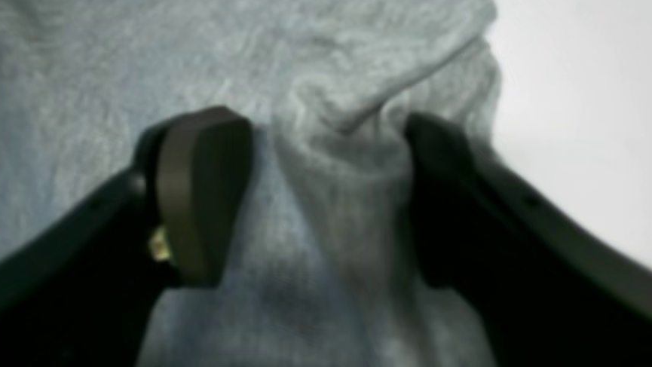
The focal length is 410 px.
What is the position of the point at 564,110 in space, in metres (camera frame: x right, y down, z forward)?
(0.072, -0.022, 0.125)

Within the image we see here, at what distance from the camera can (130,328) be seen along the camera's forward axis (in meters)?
0.082

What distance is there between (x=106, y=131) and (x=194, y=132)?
69 millimetres

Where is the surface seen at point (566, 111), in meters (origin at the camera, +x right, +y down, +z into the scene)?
(0.073, -0.022, 0.125)

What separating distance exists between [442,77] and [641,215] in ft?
0.219

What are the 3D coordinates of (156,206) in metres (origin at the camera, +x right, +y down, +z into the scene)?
(-0.035, 0.005, 0.084)

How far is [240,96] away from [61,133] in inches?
2.51

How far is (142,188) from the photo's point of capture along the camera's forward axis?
0.081m

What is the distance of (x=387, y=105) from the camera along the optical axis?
11.4 cm

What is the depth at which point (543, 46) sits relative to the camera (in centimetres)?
12.9

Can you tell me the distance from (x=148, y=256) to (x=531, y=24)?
0.130 meters

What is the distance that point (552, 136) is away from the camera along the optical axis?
0.411ft

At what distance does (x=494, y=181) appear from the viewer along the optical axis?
8.0 cm

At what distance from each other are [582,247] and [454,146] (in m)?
0.030

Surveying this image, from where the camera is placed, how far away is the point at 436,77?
0.113m

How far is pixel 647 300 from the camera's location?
5.6 centimetres

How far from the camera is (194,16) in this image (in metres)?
0.137

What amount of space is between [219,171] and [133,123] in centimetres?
5.8
